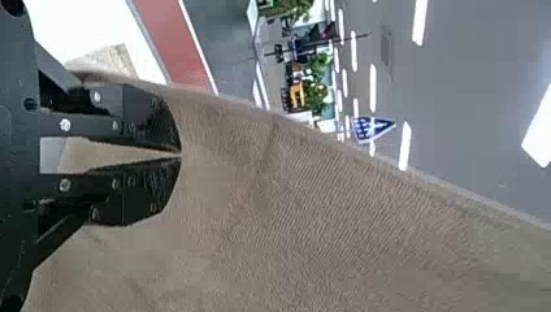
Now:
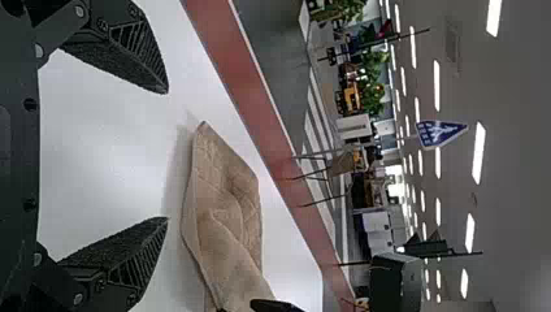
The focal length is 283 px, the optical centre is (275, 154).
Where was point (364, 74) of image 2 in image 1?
[310, 75]
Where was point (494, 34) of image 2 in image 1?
[419, 43]
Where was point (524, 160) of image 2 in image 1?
[440, 155]
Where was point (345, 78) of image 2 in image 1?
[291, 77]
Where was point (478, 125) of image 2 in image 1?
[405, 123]
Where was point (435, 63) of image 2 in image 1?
[372, 66]
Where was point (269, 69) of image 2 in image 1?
[213, 57]
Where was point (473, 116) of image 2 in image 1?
[402, 116]
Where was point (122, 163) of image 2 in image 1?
out of view
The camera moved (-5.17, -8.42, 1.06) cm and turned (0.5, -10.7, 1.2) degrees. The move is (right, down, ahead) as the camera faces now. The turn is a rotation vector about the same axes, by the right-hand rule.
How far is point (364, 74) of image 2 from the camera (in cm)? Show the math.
In image 1: (310, 75)
Lens distortion: small
With the camera's turn undone = (310, 75) rotated by (-0.5, 10.7, -1.2) degrees = (364, 73)
Disparity in y = 73 - 74 = -1 px, too small to triangulate
Estimated depth: about 1013.2 cm
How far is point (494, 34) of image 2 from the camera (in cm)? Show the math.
In image 1: (419, 43)
Lens distortion: small
With the camera's turn undone = (419, 43) rotated by (-0.5, 10.7, -1.2) degrees = (490, 28)
Disparity in y = 28 - 34 = -6 px, too small to triangulate
Estimated depth: about 335.7 cm
